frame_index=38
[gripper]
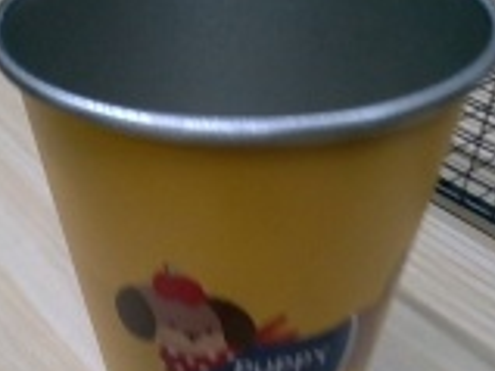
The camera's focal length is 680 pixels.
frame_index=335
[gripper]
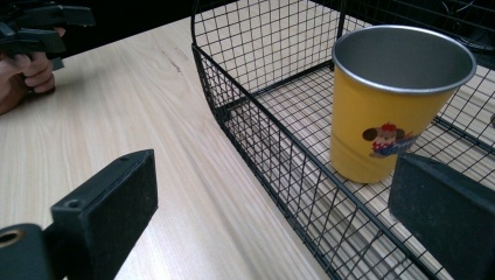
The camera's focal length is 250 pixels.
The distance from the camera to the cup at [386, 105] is 6.1 in.
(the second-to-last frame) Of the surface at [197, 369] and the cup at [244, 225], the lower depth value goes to the cup at [244, 225].
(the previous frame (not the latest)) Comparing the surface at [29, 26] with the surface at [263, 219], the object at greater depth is the surface at [29, 26].
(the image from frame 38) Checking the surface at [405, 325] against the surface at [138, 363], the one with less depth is the surface at [138, 363].
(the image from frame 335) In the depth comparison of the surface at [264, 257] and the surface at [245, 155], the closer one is the surface at [264, 257].
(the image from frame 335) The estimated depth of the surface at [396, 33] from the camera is 7.7 in.
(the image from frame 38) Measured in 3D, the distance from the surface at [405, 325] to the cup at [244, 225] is 5.1 in.
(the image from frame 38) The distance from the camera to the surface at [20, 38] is 5.0 in.
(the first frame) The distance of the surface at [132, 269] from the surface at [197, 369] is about 1.0 in.
